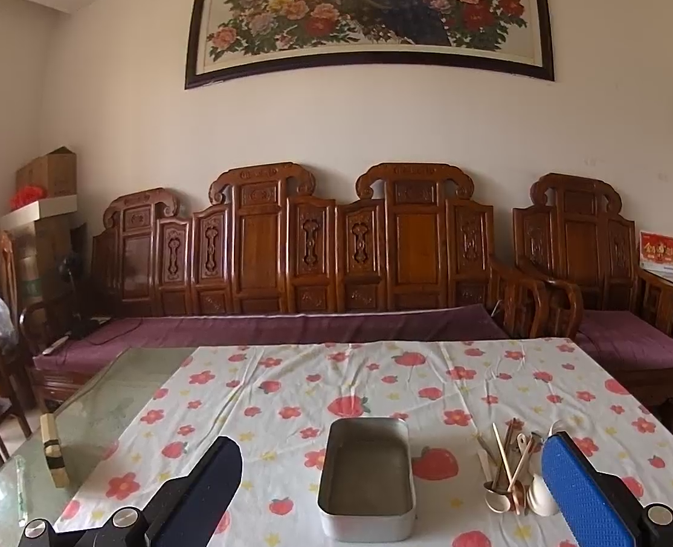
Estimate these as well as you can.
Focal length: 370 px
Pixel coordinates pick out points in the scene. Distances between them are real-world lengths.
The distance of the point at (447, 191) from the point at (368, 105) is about 0.55m.
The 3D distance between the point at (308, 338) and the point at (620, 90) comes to 2.01m.
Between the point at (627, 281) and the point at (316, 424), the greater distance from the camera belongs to the point at (627, 281).
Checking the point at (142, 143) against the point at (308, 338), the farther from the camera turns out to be the point at (142, 143).
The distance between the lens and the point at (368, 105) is 1.60m.
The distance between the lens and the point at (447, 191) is 1.58m.
